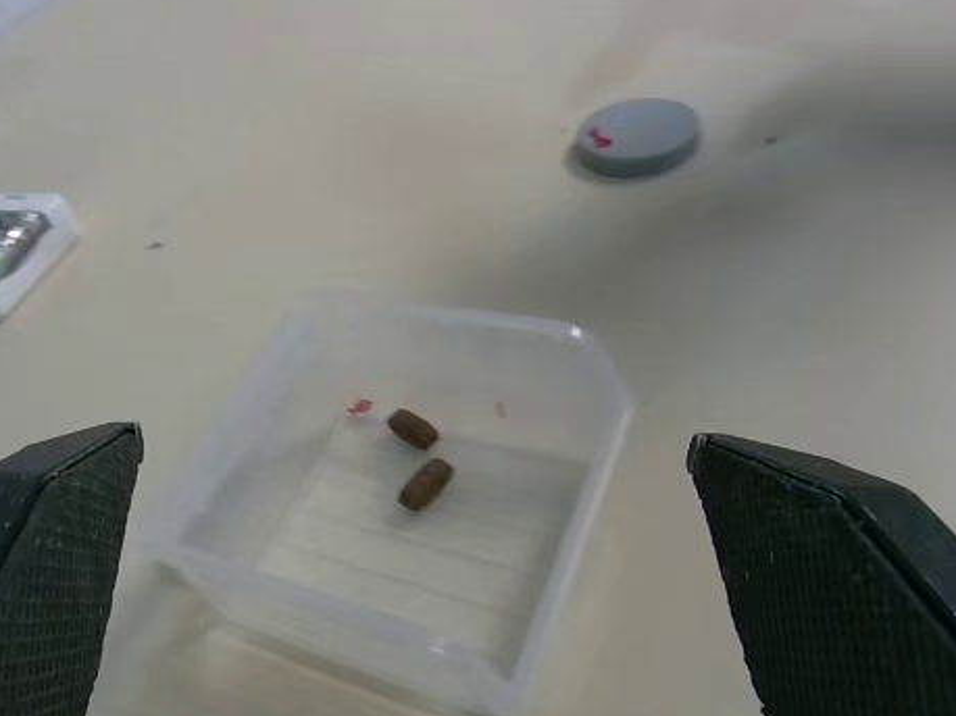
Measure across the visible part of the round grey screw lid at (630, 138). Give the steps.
Physical size ≈ 5.0 cm
Edges: (575, 144), (699, 132)
Size in pixels = sqrt((699 - 575)^2 + (144 - 132)^2) = 125 px
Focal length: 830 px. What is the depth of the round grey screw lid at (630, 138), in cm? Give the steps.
Depth = focal length * physical size / size in pixels = 830 * 5.0 / 125 = 33.2 cm
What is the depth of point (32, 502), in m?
0.072
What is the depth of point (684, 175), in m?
0.325
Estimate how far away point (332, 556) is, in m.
0.239
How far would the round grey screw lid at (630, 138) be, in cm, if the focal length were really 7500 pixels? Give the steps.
Depth = focal length * physical size / size in pixels = 7500 * 5.0 / 125 = 300.0 cm
